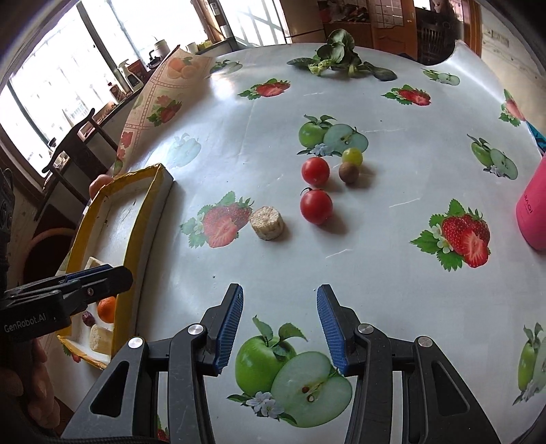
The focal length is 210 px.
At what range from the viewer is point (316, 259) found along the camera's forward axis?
0.18 meters

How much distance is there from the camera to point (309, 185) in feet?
0.72

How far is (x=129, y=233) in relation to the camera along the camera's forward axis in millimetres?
267

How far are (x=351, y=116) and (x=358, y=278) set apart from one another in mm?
227

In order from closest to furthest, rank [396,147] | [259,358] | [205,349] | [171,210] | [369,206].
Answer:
[205,349], [259,358], [369,206], [396,147], [171,210]

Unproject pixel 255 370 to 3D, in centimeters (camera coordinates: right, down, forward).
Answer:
(-1.8, 10.3, 13.6)

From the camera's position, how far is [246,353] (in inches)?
5.72

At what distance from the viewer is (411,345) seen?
2.54 inches

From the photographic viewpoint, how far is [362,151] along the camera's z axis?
224 millimetres

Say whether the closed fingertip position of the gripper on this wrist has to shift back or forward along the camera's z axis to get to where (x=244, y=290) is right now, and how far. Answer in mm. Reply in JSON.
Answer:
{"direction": "forward", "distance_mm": 49}

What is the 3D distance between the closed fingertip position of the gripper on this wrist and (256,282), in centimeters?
5.4

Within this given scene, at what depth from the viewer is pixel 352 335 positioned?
2.85 inches

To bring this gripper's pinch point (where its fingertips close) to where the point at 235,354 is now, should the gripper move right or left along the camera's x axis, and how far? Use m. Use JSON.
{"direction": "left", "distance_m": 0.036}

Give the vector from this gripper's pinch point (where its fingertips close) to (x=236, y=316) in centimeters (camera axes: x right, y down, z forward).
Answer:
(-2.1, 0.2, -3.6)

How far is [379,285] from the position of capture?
14.7 cm

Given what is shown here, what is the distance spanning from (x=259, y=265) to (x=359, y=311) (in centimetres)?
9.4

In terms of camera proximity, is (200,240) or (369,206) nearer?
(369,206)

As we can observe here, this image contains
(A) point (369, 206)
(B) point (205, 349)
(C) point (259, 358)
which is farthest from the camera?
(A) point (369, 206)

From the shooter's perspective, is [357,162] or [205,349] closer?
[205,349]

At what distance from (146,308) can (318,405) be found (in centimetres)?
20.0

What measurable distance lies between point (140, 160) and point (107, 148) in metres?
0.93

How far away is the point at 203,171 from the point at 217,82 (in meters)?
0.27

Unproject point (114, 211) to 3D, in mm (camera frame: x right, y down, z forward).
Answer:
(-316, -46, 311)

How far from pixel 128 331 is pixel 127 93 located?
1.45m

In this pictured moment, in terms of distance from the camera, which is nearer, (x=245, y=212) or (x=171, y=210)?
(x=245, y=212)

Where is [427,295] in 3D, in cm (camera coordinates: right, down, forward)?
(11.5, 4.7, 12.8)

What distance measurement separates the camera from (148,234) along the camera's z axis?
231 millimetres
